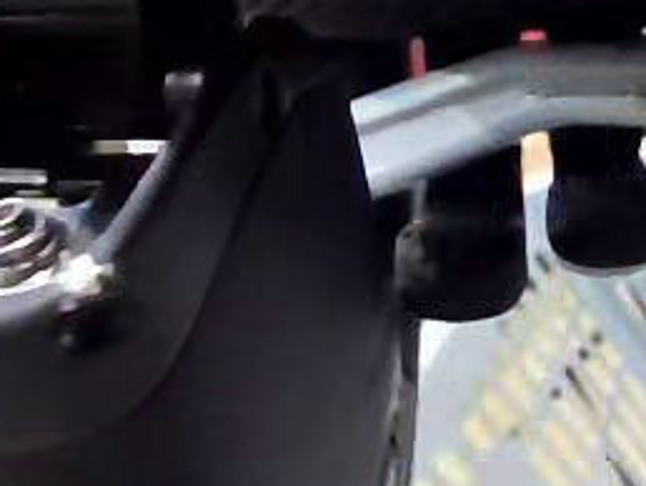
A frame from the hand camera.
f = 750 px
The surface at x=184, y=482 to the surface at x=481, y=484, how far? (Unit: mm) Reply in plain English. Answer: The Euclidean distance from the surface at x=184, y=482 to the surface at x=481, y=484 measures 240 millimeters.
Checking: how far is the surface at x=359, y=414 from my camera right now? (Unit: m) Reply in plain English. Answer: Looking through the camera, the surface at x=359, y=414 is about 0.092 meters away.
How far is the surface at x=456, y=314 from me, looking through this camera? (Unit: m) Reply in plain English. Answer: The surface at x=456, y=314 has a depth from the camera of 0.109 meters.
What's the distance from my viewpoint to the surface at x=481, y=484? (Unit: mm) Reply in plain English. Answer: From the lens, the surface at x=481, y=484 is about 288 millimeters away.
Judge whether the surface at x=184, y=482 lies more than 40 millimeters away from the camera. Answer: Yes
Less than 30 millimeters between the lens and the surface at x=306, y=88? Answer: No
